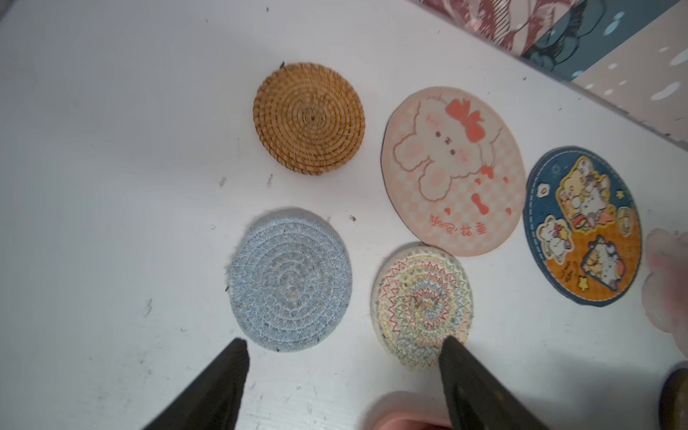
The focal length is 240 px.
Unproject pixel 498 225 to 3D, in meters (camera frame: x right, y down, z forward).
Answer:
(0.172, 0.016, 0.266)

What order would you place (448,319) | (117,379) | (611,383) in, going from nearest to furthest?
1. (117,379)
2. (448,319)
3. (611,383)

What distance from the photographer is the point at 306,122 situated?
0.234 metres

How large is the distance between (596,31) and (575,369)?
1.237 ft

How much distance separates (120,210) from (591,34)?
1.786 ft

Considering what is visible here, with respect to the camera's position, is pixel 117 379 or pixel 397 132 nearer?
pixel 117 379

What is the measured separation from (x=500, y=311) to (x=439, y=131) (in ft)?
0.629

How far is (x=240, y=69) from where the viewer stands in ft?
0.759

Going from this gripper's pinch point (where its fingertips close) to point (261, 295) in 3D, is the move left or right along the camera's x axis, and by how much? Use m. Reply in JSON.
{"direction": "left", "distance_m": 0.068}

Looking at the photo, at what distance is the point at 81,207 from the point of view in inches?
7.38

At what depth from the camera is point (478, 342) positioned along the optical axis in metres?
0.242

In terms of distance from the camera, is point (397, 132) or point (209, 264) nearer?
point (209, 264)

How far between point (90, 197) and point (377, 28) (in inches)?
12.27

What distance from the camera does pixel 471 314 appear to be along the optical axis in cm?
24.2

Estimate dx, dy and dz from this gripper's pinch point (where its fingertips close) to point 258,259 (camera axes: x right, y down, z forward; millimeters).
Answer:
(-71, -11, 110)

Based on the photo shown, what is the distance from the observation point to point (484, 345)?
0.797ft

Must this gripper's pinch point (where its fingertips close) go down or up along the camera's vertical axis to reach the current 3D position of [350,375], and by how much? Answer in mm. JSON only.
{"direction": "down", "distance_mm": 85}

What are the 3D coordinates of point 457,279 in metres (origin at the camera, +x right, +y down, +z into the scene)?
(0.117, 0.066, 0.245)

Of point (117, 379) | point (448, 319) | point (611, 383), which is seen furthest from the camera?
point (611, 383)

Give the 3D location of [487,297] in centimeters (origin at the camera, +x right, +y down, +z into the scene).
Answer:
(15.1, 8.6, 25.2)

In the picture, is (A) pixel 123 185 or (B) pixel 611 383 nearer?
(A) pixel 123 185

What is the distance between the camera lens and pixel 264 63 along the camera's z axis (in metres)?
0.238

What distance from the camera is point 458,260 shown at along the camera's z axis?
0.251m

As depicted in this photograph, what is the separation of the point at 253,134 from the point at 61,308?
187 millimetres

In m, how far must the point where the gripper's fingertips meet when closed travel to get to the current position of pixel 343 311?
0.125

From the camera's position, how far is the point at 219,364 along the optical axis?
0.078 metres

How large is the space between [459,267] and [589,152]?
0.246 meters
